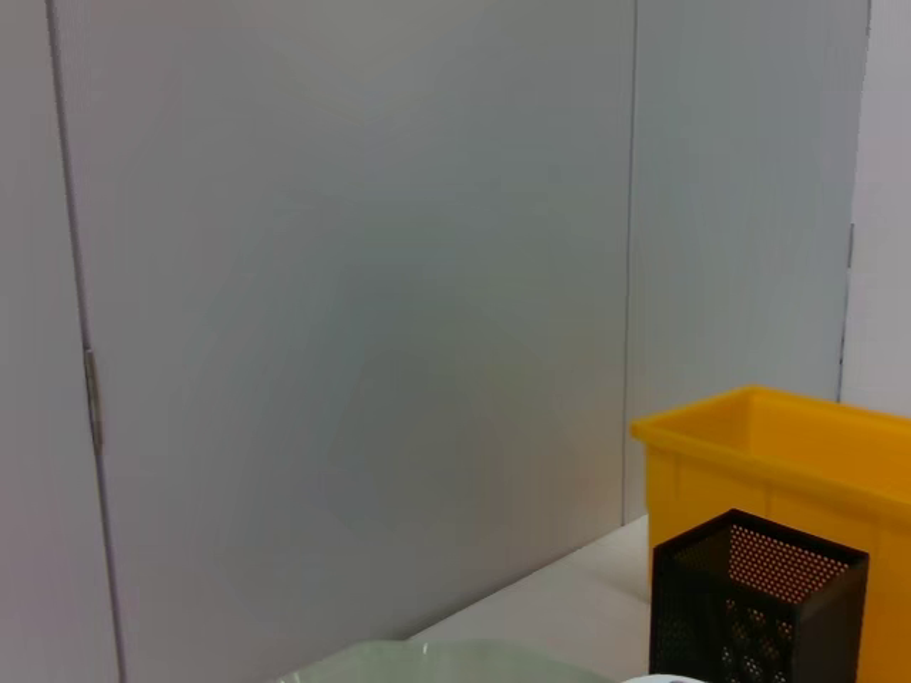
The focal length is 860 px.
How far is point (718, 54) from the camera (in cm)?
69.8
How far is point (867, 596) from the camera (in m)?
0.464
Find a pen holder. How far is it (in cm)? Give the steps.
Location: (755, 613)
Opposite edges: (652, 593), (864, 602)
Span in the image = √((864 - 652)² + (602 - 593)²) = 212 px
Actual span ≈ 9.6 cm
Distance = focal length · actual span / span in the image = 860 · 9.6 / 212 = 38.9 cm
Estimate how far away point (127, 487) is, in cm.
40.4
